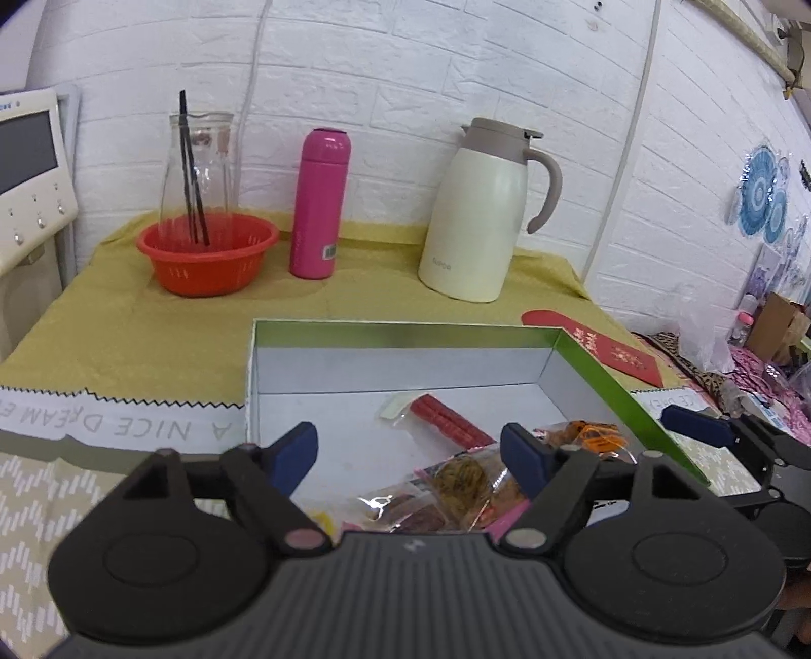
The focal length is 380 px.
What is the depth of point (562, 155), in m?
0.59
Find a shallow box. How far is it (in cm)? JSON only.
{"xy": [406, 331], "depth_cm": 29.3}
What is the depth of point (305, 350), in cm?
27.4
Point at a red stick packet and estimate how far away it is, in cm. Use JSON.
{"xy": [451, 421], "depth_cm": 27.9}
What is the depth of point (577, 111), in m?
0.54
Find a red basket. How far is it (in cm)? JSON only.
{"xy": [208, 258], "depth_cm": 34.5}
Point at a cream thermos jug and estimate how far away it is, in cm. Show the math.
Location: (482, 213)
Edge pixels: (437, 192), (536, 231)
Span in the image = √((536 − 437)² + (231 − 192)²) = 106 px
Real span ≈ 14.9 cm
Distance = focal length × real span / span in the image = 380 × 14.9 / 106 = 53.4 cm
